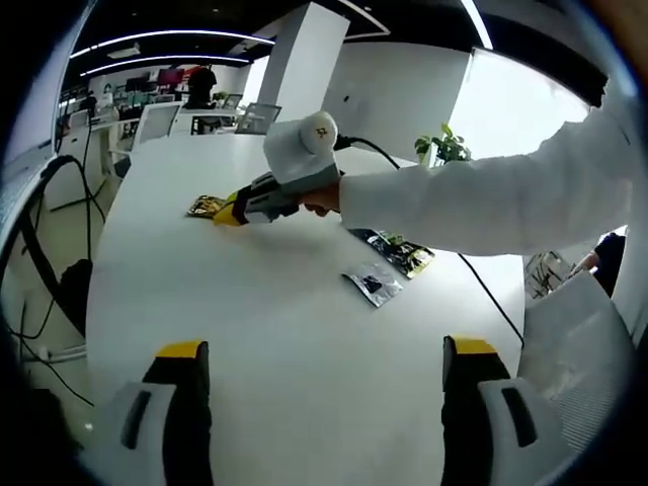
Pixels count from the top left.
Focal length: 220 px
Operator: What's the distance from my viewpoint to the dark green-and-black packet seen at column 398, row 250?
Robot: 34.5 centimetres.
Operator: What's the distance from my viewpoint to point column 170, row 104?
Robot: 94.1 centimetres.
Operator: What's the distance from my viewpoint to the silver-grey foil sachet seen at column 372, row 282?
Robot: 26.4 centimetres.
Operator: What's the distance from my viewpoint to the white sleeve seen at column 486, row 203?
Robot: 17.1 centimetres.
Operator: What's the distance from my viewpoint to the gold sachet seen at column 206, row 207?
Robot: 29.0 centimetres.
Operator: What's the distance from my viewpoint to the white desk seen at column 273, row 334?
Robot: 17.5 centimetres.
